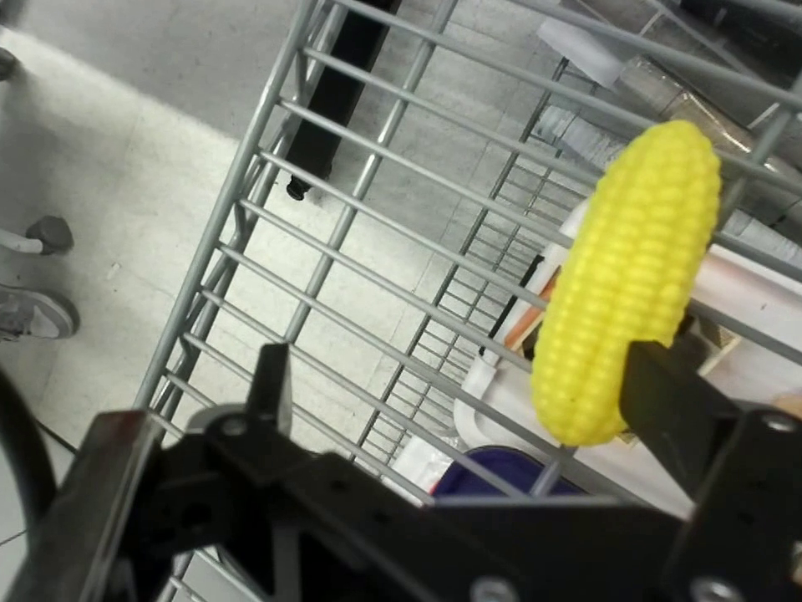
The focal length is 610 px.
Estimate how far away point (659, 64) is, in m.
0.668
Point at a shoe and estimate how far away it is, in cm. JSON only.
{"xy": [15, 312], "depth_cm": 118.7}
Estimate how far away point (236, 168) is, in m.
0.230
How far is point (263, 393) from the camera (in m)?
0.127
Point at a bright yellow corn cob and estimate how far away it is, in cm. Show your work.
Pixel: (621, 295)
Edges: (561, 442), (690, 123)
Span in pixels = √((690 - 561)² + (442 - 123)²) = 344 px
Actual span ≈ 9.2 cm
Depth = focal length × actual span / span in pixels = 610 × 9.2 / 344 = 16.3 cm
